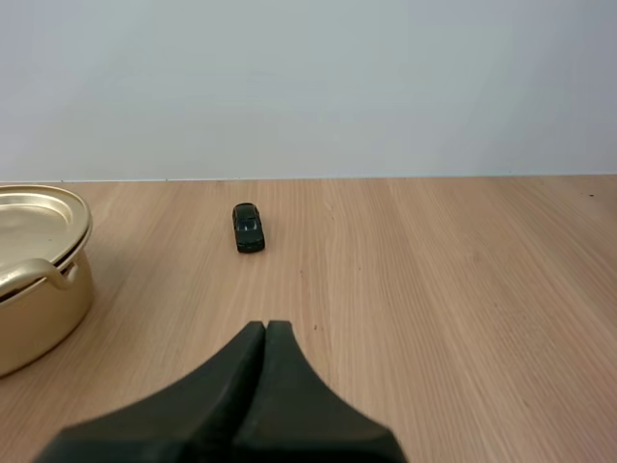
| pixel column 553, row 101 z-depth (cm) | 43.5 |
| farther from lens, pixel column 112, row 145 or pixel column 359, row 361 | pixel column 112, row 145 |
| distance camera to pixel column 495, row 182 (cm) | 47.0 |
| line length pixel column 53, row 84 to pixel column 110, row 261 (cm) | 22.7 |
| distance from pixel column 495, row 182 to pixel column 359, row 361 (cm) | 32.9 |
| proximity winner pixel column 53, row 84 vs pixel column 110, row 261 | pixel column 110, row 261 |
